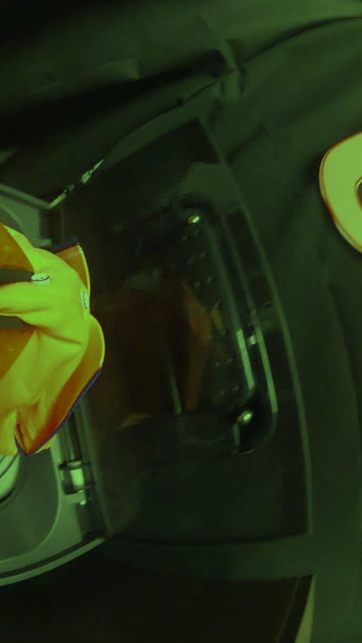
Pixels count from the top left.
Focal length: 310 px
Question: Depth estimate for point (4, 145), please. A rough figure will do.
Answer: 21 in

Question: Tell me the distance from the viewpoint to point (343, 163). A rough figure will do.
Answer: 19 in

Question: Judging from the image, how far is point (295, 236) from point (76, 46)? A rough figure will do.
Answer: 25 in

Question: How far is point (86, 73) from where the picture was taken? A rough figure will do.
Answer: 18 in

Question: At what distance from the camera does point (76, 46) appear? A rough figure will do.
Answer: 15 in

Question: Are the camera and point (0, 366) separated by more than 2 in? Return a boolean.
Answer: True

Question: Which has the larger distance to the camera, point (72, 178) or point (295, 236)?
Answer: Point (72, 178)

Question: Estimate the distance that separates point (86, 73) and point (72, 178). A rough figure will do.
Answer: 12 in

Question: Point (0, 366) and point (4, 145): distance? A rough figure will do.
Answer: 30 in

